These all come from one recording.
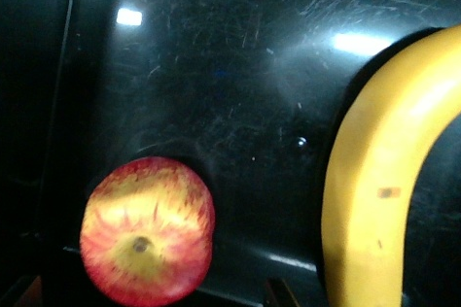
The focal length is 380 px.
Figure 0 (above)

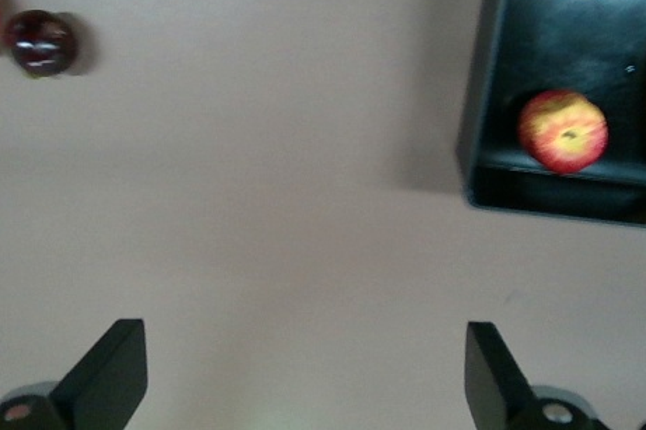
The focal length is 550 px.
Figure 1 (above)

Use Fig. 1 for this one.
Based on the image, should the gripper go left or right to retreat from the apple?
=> left
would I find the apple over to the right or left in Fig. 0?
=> left
